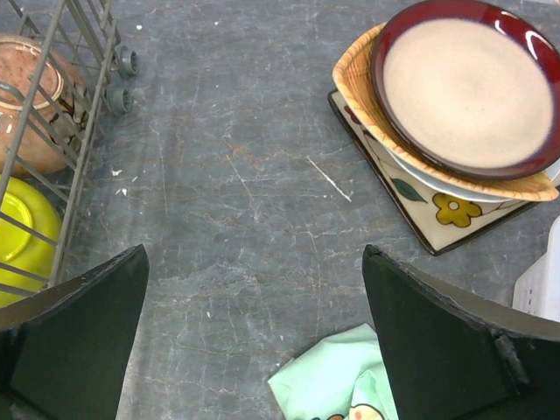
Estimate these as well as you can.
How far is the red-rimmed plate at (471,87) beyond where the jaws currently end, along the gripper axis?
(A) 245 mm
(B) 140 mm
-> A
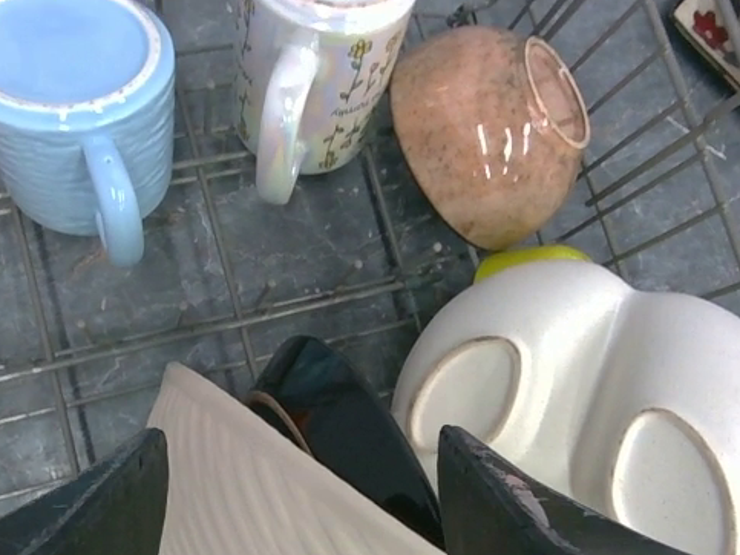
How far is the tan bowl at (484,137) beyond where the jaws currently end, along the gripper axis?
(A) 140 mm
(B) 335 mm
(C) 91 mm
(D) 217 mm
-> D
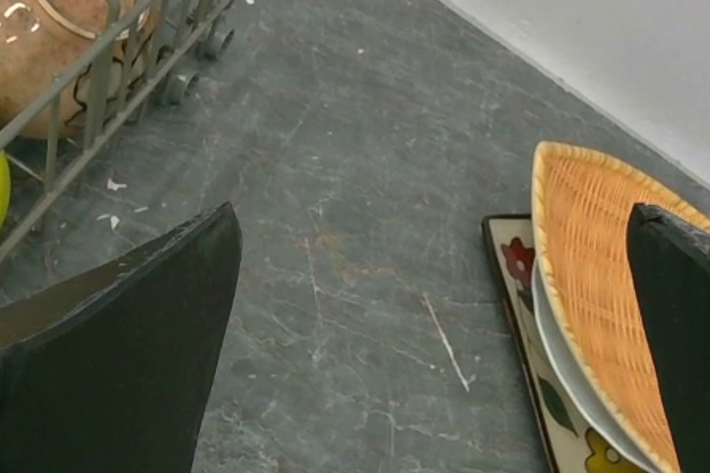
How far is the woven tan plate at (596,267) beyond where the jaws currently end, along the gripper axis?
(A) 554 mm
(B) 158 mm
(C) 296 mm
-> B
